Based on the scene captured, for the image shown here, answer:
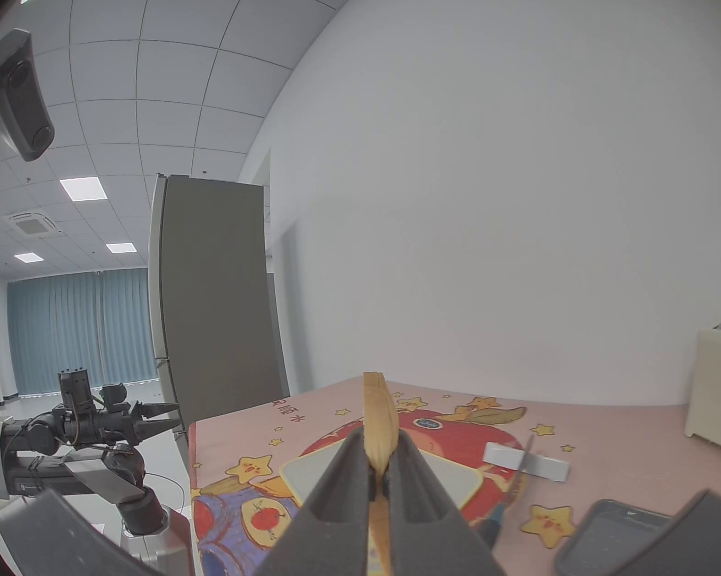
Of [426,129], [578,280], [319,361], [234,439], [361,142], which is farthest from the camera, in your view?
[319,361]

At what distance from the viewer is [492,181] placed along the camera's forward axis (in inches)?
16.90

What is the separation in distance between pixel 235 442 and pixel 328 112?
1.21 metres

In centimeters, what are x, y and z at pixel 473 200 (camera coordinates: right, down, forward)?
(24.1, -19.3, 46.7)

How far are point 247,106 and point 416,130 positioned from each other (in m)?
2.24

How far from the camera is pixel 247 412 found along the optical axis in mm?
573

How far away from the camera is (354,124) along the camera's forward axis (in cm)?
78.3

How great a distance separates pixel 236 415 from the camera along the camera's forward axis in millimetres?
555

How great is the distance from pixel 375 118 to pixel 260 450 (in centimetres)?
95.5

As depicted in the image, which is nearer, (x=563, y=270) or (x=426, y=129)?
(x=563, y=270)

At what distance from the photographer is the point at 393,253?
0.66m

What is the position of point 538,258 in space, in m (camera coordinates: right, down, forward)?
(0.323, -0.060, 0.366)

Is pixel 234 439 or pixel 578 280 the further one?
pixel 234 439

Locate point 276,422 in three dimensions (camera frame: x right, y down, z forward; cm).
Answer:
(-20.2, 31.1, 49.1)

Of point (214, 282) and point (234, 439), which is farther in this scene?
point (214, 282)

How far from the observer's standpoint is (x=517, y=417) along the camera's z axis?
0.32 metres

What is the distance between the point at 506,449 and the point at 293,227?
1202 mm

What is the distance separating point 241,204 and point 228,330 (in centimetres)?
57.1

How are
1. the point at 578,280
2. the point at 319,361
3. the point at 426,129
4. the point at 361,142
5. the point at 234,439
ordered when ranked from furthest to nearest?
the point at 319,361
the point at 361,142
the point at 426,129
the point at 234,439
the point at 578,280

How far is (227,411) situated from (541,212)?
1.18m

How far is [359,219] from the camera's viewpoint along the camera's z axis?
2.542 feet

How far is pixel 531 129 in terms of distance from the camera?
0.34m

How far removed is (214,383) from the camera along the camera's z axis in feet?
2.71
